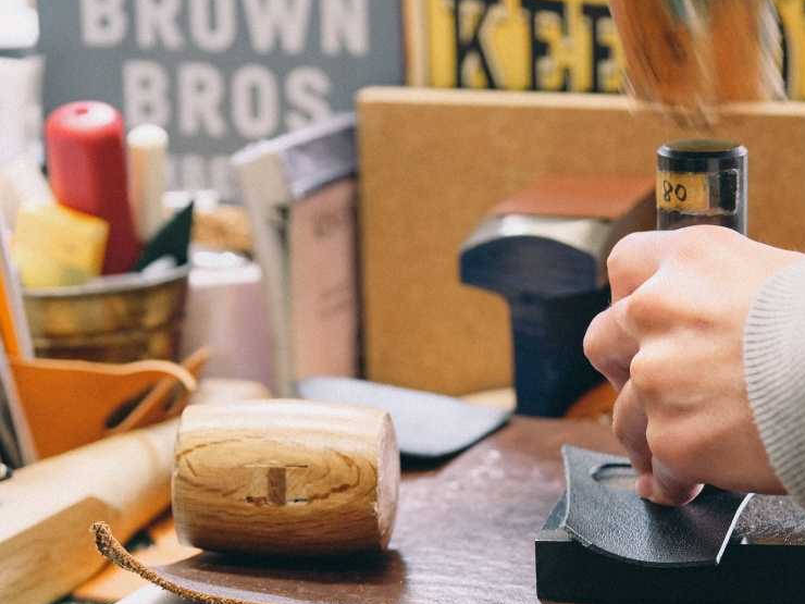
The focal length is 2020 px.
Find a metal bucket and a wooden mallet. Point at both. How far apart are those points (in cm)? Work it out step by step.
Metal bucket: at (110, 318), depth ≈ 114.7 cm
Wooden mallet: at (285, 478), depth ≈ 87.1 cm
Difference across the image ≈ 16.7 cm
Depth difference = 114.7 - 87.1 = 27.6 cm
Distance = sqrt(difference across the image^2 + depth difference^2) = sqrt(16.7^2 + 27.6^2) = 32.3 cm
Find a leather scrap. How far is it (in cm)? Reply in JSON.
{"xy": [500, 601], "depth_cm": 83.6}
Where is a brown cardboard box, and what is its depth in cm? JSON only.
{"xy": [498, 162], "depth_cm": 136.7}
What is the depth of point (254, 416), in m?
0.886
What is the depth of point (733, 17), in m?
0.880
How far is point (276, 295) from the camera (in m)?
1.316
